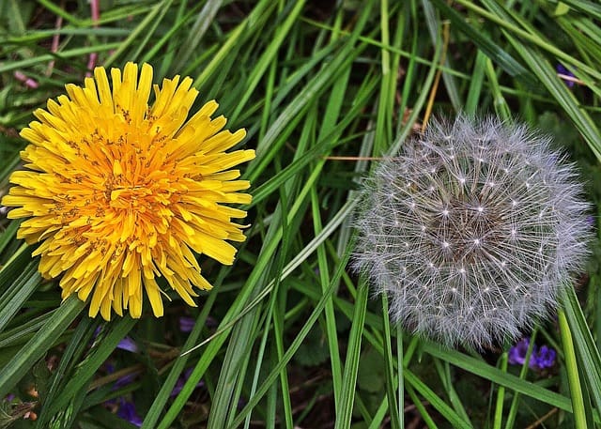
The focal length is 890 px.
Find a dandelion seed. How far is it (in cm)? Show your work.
Location: (481, 231)
Endpoints: (376, 291), (571, 165)
Size in the image = sqrt((571 - 376)^2 + (291 - 165)^2) = 232 px
True size ≈ 4.4 cm
Depth = focal length * true size / size in the image = 890 * 4.4 / 232 = 16.9 cm
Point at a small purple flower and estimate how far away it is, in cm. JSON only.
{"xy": [535, 358], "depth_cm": 19.1}
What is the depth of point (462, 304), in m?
0.168
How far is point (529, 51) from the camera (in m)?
0.186
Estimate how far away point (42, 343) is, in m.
0.161
